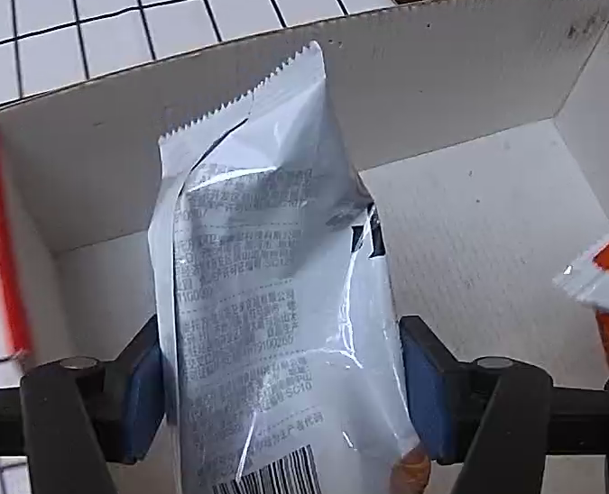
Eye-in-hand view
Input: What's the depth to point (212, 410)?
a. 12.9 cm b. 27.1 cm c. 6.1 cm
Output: a
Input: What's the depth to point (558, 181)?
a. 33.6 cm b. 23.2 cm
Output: a
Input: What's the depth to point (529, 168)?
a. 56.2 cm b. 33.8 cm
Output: b
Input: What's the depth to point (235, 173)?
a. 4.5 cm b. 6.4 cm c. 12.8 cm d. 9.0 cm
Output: c
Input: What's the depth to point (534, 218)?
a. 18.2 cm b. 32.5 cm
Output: b
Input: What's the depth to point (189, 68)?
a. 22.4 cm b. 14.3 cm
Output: a
